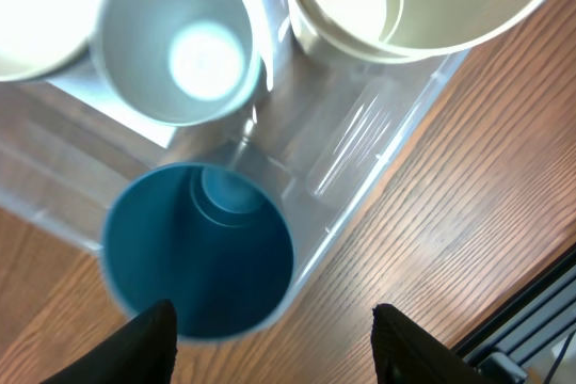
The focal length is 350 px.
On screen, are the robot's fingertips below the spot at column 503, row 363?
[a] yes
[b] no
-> b
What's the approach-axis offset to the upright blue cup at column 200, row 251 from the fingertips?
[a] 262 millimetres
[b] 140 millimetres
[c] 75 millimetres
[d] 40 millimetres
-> b
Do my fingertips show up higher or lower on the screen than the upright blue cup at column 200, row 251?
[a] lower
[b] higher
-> a
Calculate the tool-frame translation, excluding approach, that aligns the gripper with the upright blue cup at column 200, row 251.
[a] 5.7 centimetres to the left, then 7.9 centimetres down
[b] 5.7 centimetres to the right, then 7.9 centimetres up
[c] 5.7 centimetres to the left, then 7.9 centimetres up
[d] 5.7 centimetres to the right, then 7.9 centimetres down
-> a
